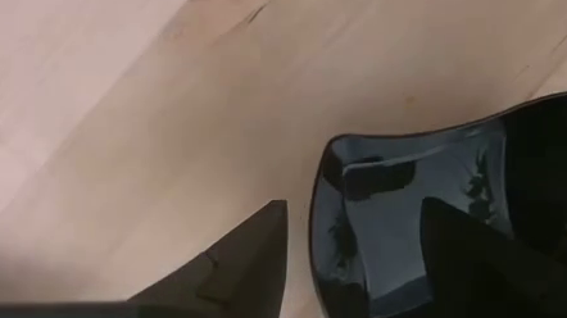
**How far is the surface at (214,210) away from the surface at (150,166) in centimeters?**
around 2.1cm

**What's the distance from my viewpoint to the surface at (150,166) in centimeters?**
around 11.4cm

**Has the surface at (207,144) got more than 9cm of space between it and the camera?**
yes

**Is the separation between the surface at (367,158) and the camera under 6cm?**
no

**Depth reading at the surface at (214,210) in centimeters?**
around 12.0cm

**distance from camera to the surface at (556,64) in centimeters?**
around 12.1cm

